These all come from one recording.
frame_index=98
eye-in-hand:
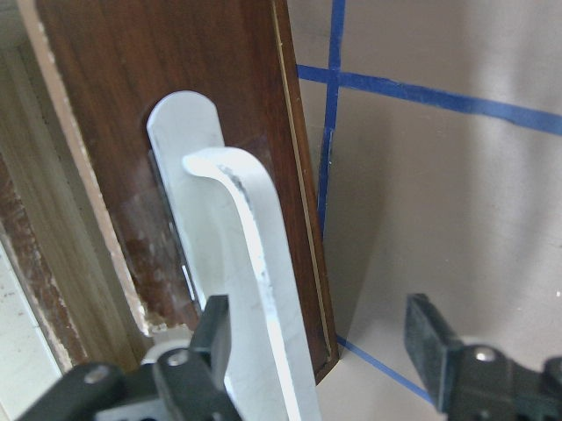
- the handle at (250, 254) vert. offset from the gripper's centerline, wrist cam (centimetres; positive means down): -2.6
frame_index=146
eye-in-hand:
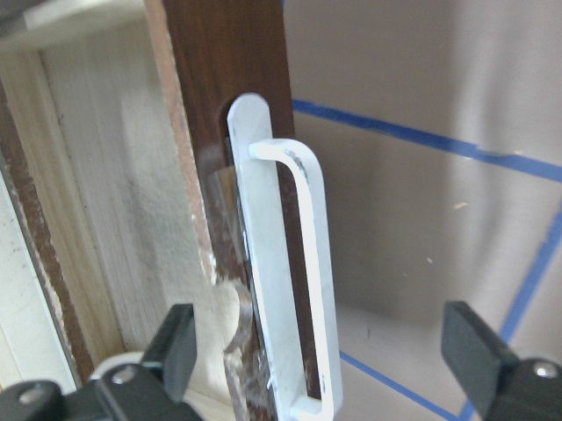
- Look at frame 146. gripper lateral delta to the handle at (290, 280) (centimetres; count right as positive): -1.1
